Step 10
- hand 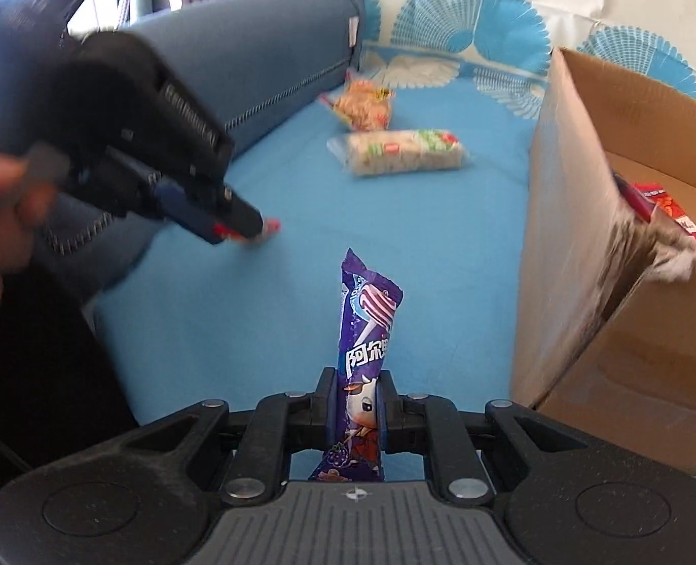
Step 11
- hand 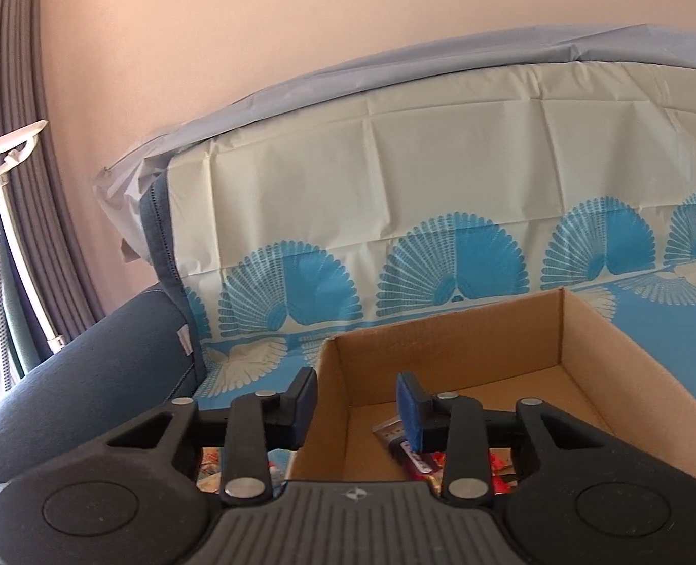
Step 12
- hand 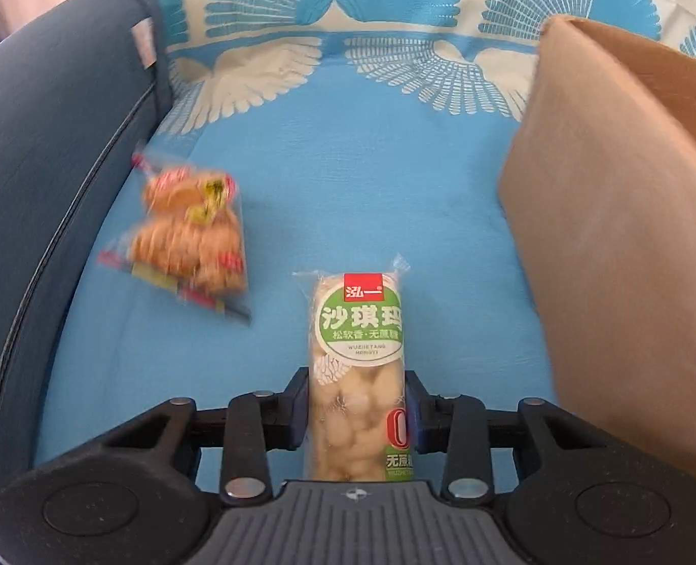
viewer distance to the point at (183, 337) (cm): 18.8
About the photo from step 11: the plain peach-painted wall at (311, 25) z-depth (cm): 70.5
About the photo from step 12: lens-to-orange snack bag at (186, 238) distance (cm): 17.7
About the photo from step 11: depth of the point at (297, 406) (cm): 10.0
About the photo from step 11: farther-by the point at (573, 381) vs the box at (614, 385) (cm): 9.0
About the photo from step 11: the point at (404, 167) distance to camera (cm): 61.7
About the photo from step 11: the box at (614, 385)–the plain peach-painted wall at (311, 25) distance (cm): 86.3
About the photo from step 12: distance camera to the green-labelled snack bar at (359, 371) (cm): 12.3
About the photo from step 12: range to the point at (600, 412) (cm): 12.5
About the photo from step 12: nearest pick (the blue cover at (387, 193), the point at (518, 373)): point at (518, 373)
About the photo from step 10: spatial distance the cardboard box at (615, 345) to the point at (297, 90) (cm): 47.0
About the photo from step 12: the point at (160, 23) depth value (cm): 29.9
